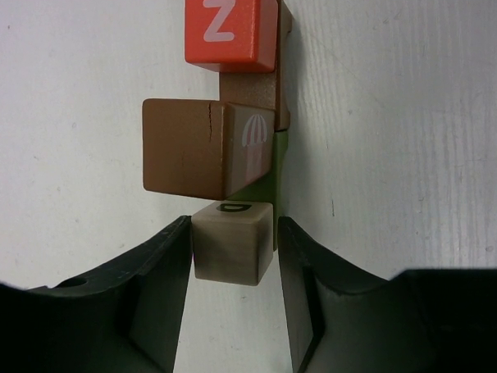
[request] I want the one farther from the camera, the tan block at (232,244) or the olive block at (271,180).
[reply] the olive block
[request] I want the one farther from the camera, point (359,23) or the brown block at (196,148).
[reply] point (359,23)
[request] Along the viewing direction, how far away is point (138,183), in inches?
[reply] 8.6 inches
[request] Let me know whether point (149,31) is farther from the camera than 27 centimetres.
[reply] no
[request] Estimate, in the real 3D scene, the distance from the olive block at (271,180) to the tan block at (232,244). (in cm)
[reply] 4.2 centimetres
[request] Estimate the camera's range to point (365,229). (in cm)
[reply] 18.2 centimetres
